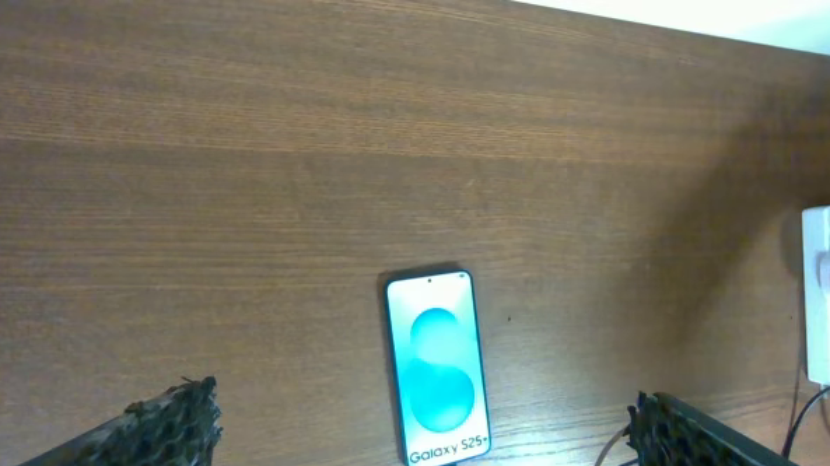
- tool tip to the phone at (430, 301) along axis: 246 mm
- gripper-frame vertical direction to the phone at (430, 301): down
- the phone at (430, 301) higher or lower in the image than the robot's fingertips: higher
